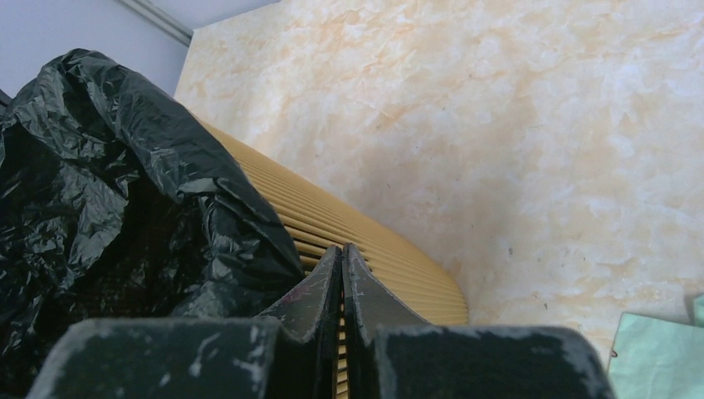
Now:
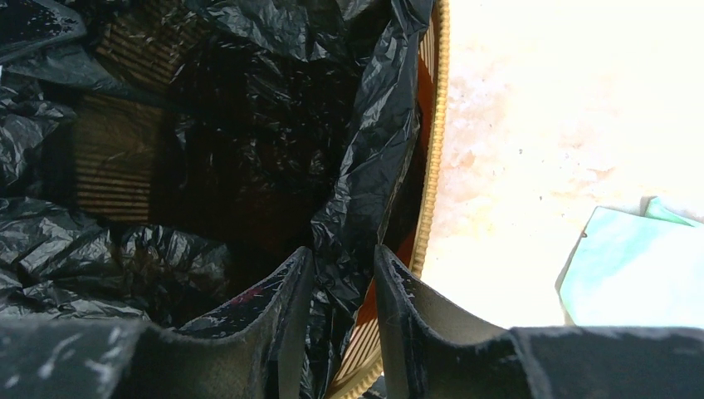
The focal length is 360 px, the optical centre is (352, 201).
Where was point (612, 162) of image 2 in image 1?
[627, 252]
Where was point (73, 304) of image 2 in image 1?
out of view
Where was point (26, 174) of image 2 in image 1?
out of view
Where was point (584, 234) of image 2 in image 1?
[614, 353]
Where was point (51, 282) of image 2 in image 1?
out of view
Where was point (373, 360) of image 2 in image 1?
moved
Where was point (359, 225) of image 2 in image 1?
moved
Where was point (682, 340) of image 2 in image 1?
on the gripper
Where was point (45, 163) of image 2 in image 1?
out of view
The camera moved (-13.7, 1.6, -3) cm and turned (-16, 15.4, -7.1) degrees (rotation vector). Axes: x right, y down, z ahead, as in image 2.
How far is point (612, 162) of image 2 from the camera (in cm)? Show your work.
In image 1: (627, 252)
Lens distortion: small
Corrected for the turn = (627, 252) rotated by (16, -15.4, 7.1) degrees = (494, 174)
Shift in x = 494 − 612 = -118 px
Pixels from centre = 494 − 352 = 142 px
Depth = (focal length × move right − pixels from centre × move ahead) ÷ shift = (360 × (-13.7) − 142 × (-3)) ÷ (-118) = (-4932 − (-426)) ÷ (-118) = -4506 ÷ (-118) = 38.2 cm
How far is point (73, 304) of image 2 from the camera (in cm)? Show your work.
In image 1: out of view, so can't triangulate
Depth by eye ≈ 18.3 cm
